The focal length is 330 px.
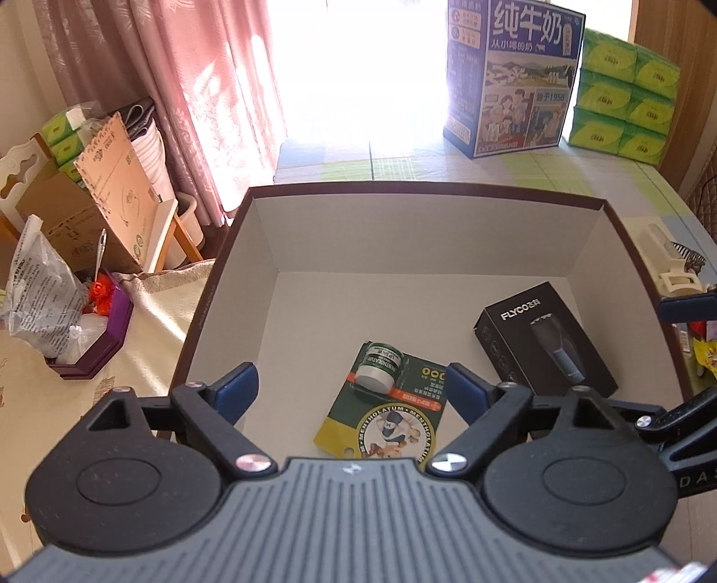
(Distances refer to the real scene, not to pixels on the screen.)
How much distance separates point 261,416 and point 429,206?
0.764 feet

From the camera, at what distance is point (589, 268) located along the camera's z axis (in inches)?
11.10

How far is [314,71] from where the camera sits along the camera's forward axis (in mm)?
1226

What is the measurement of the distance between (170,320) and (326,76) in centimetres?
124.3

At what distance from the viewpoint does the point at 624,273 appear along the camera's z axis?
0.721 ft

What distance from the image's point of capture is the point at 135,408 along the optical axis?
7.3 cm

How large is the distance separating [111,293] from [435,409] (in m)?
0.79

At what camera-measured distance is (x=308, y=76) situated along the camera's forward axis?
1.22m

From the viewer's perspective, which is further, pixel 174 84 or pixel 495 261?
pixel 174 84

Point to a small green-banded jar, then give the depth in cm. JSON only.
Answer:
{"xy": [378, 364], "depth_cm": 26.0}

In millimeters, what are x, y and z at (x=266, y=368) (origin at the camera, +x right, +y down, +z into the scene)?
(-79, 75, 295)

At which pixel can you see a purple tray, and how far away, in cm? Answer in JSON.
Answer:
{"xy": [101, 344], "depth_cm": 59.9}

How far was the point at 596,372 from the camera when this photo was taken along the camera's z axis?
0.712 ft

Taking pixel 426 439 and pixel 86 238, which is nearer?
pixel 426 439

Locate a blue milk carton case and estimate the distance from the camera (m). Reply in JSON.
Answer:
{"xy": [510, 80], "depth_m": 0.385}

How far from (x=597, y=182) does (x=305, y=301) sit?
52.0 cm

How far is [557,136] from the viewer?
0.49 m

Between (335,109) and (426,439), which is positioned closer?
(426,439)

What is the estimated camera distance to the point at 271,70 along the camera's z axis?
108.6 centimetres

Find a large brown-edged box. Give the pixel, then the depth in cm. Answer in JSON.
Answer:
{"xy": [447, 188], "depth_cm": 26.6}

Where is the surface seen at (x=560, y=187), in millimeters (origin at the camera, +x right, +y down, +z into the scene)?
(327, -157, 437)
